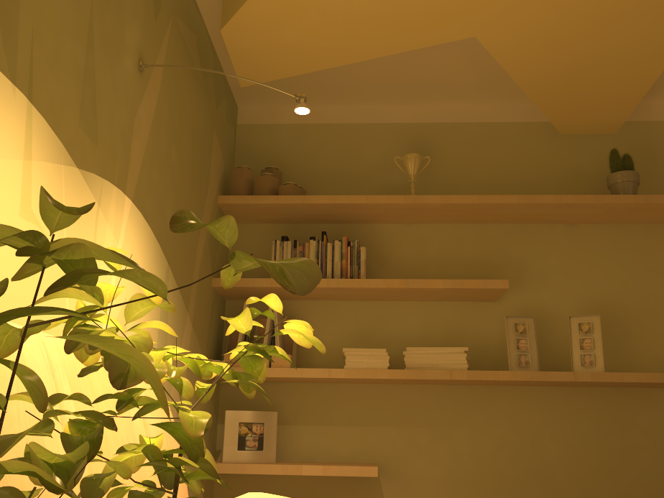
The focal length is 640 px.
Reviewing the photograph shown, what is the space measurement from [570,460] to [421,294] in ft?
3.30

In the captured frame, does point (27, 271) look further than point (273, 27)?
No

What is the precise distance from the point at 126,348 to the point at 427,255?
2861 millimetres

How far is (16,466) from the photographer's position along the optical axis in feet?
1.23

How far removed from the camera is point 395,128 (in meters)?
3.38

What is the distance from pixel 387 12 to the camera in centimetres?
228

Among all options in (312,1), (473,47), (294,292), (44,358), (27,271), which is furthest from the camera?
(473,47)

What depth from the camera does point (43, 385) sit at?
436mm

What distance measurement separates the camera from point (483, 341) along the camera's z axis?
3.05m

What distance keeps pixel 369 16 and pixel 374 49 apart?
0.70 ft

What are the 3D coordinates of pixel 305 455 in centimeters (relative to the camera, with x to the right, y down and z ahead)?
(-12, 96, 295)

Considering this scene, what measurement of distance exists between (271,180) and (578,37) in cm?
146

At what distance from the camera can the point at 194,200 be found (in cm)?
260

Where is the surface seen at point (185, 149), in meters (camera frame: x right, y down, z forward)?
(-0.57, -0.38, 2.47)

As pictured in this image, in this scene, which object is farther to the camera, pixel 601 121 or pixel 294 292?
pixel 601 121

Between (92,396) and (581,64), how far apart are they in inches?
87.0

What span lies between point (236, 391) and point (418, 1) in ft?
6.26

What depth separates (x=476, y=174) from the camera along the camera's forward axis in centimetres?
329

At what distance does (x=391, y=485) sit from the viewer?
2.89 m

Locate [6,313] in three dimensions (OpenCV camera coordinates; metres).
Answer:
(-0.18, 0.04, 0.35)

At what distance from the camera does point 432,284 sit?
112 inches

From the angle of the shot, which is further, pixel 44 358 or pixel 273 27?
pixel 273 27

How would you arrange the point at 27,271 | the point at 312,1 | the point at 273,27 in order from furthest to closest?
1. the point at 273,27
2. the point at 312,1
3. the point at 27,271
